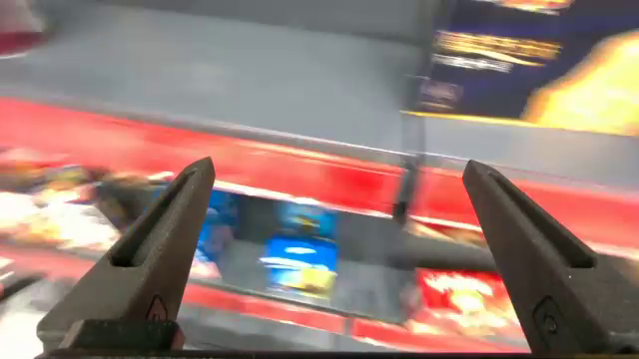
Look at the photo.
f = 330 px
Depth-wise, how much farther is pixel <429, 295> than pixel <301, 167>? Around 236 mm, I think.
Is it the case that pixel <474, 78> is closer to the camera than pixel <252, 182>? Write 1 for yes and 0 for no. 1
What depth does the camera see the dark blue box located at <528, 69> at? The depth is 195 mm.
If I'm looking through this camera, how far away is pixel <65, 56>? Its depth is about 276 mm.
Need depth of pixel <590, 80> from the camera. Roughly 196 mm from the viewpoint.
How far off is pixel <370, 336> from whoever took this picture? It's roughly 565 mm from the lens.
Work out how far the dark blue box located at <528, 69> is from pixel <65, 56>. About 354 mm, straight-line.
